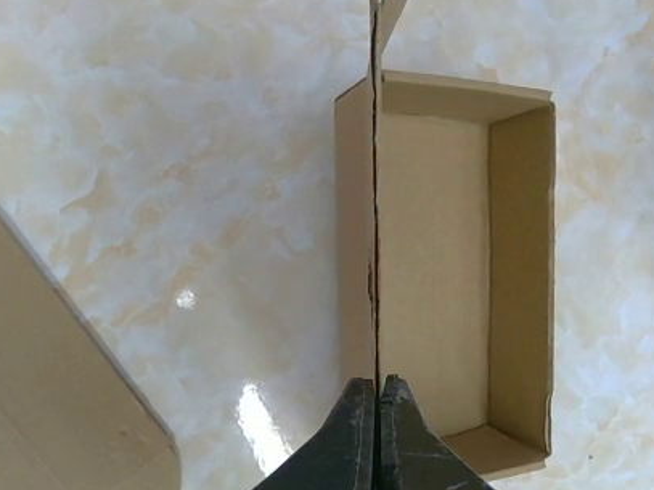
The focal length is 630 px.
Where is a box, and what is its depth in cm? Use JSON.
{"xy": [444, 159], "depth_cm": 32.6}
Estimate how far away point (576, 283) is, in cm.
36.6
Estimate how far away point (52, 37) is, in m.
0.29
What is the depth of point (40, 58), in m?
0.29
